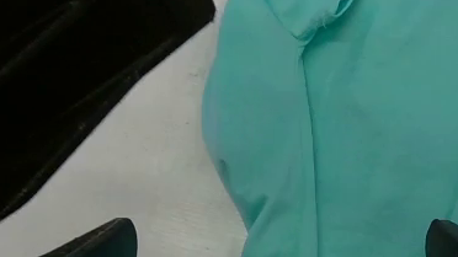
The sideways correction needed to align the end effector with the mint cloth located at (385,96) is 8.5 cm to the right.
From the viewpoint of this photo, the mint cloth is 37.8 cm away.
